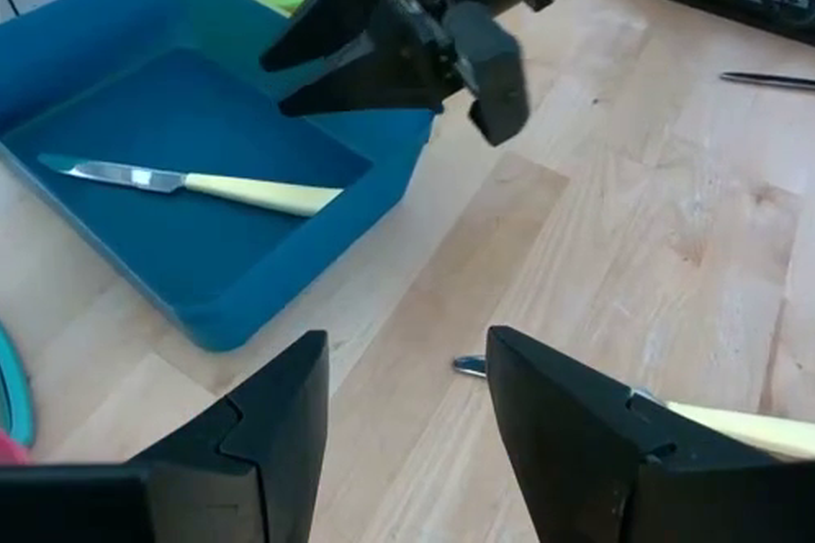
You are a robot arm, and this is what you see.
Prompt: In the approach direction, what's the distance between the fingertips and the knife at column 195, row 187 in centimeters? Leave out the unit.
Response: 23.5

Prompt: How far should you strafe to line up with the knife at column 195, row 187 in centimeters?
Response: left: 11.2

